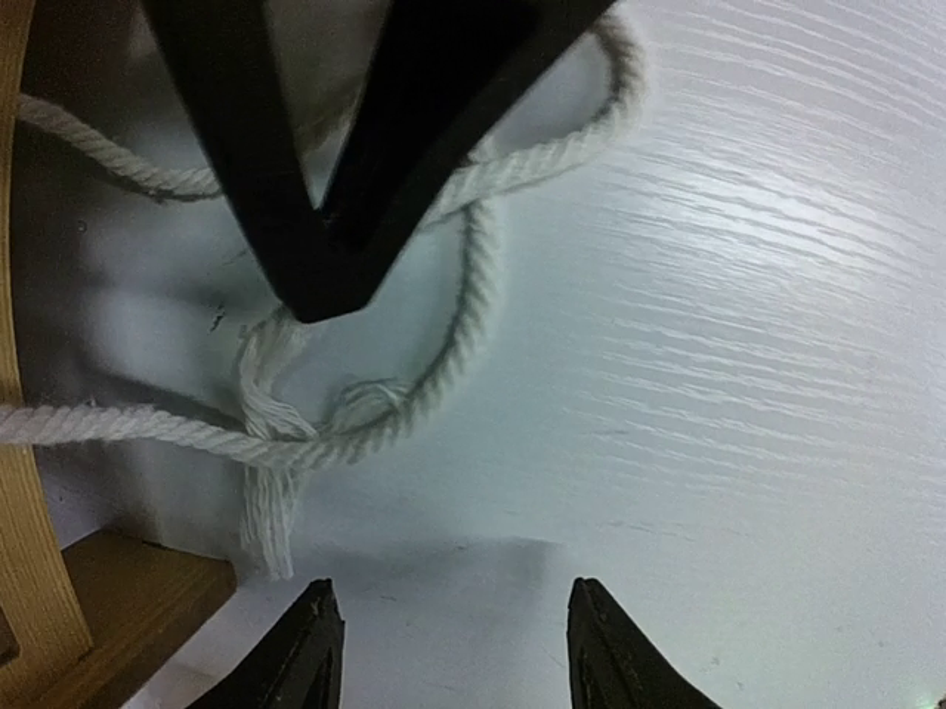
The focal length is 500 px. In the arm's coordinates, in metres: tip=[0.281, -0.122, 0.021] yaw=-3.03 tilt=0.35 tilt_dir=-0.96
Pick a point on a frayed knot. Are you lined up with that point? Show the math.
Frayed knot: pixel (283, 430)
Going straight down, the gripper lands at: (473, 553)
Error right in the image ≈ -0.047 m
Error up in the image ≈ 0.028 m
Image right, in the arm's axes = (cos(yaw), sin(yaw)) = (cos(-3.03), sin(-3.03)) = (-0.994, -0.111)
Image up, in the arm's axes = (-sin(yaw), cos(yaw)) = (0.111, -0.994)
Move = error right × image right + error up × image up = -0.047 × (-0.994, -0.111) + 0.028 × (0.111, -0.994) = (0.050, -0.023) m
Target = tip + move = (0.281, -0.122) + (0.050, -0.023) = (0.331, -0.145) m
Length of the move = √(0.050² + (-0.023)²) = 0.055 m
Lined up (within 0.02 m)? 0.055 ≥ 0.02, so no
